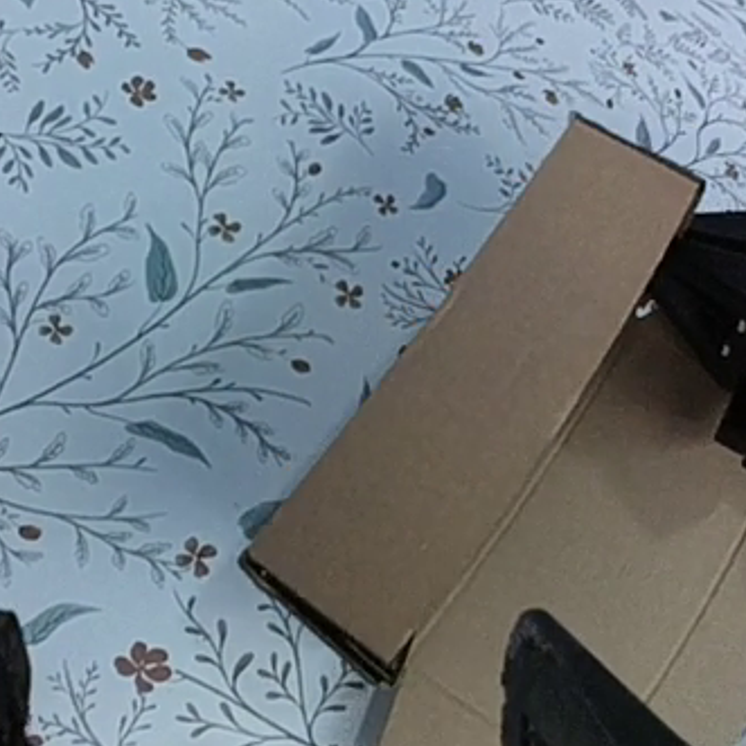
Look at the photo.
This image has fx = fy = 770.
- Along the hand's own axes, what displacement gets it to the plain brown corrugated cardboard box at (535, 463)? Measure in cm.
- Right by 7.0cm, down by 4.1cm and forward by 8.8cm.
